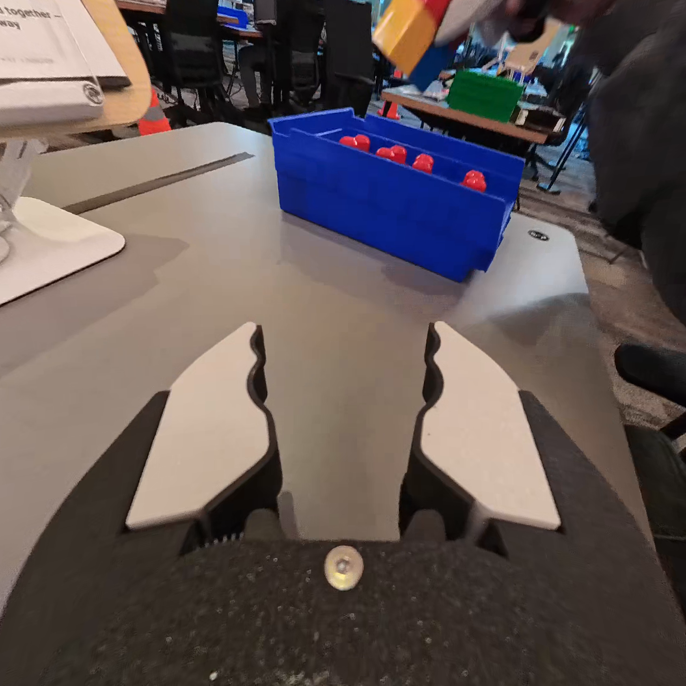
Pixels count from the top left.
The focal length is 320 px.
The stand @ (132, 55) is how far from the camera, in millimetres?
270 millimetres.
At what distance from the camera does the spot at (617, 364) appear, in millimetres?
377 millimetres.
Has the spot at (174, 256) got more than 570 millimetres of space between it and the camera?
No.
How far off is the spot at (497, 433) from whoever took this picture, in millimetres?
75 millimetres.
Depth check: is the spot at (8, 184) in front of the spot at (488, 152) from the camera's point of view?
Yes.
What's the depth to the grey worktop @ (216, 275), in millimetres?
320 millimetres.
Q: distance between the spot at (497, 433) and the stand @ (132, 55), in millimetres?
388 millimetres.
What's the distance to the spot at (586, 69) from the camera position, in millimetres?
2364 millimetres.
